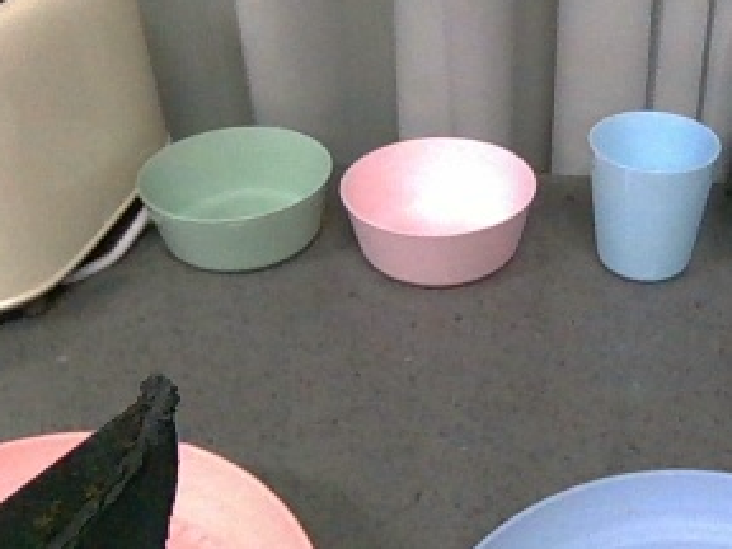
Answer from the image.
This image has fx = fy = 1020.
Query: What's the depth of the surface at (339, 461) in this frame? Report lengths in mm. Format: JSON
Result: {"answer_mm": 489}
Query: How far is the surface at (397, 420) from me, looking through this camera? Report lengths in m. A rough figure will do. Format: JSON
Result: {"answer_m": 0.51}
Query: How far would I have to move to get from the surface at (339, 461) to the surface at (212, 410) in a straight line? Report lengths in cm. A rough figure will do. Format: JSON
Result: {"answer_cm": 8}
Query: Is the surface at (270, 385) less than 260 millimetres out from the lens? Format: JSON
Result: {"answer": false}
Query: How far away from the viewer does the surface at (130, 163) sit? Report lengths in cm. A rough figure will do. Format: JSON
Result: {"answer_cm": 67}
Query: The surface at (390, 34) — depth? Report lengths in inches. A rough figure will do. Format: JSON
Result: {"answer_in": 27}
